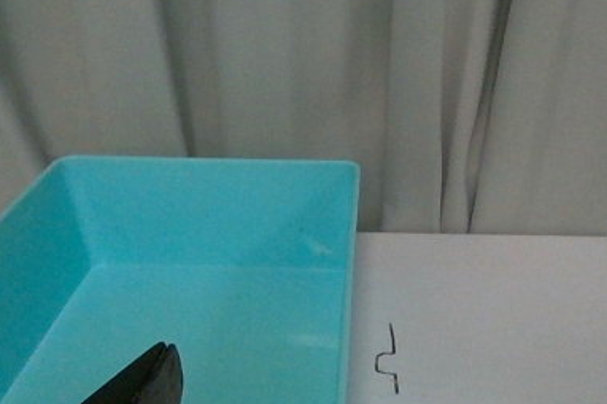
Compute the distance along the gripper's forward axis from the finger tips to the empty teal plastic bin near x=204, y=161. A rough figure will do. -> ~38 centimetres.
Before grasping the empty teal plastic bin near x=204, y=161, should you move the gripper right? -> No.
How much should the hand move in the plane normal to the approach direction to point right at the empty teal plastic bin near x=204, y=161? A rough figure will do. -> Left: 14 centimetres; down: 15 centimetres.
